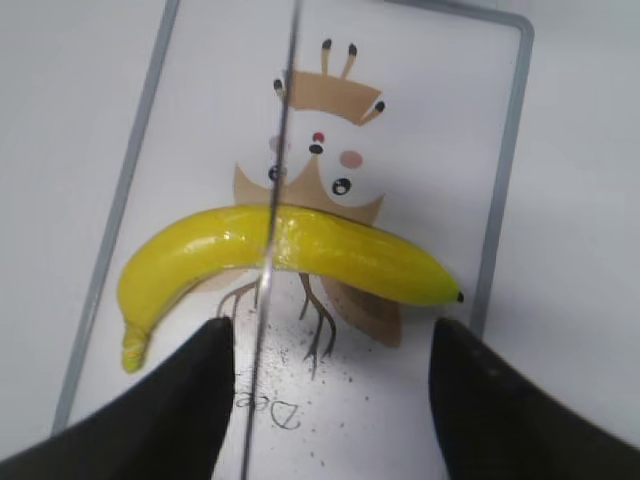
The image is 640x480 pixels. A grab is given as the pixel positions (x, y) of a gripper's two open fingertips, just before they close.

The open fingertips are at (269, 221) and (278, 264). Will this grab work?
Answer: No

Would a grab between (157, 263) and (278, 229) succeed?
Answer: No

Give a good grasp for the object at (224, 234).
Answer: [[263, 190], [283, 296]]

